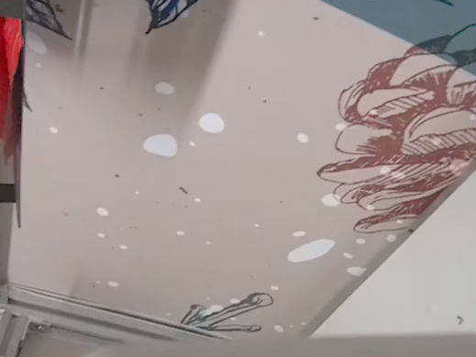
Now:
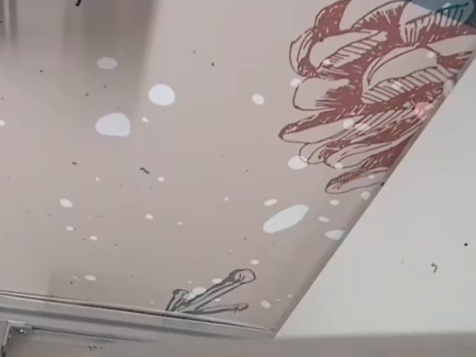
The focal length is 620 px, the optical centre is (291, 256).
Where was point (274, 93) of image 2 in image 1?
[319, 134]
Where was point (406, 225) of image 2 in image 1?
[433, 274]
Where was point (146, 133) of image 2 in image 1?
[190, 156]
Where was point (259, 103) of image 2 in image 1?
[302, 141]
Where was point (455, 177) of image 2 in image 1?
out of view
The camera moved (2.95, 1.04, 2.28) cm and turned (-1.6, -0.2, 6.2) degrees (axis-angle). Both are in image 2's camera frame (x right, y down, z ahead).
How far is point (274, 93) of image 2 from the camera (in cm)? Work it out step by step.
In image 1: (319, 134)
Lens distortion: small, but non-square pixels can throw off triangulation
Depth ≈ 52.6 cm
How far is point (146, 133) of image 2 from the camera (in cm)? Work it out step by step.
In image 1: (190, 156)
Lens distortion: small, but non-square pixels can throw off triangulation
Depth ≈ 57.1 cm
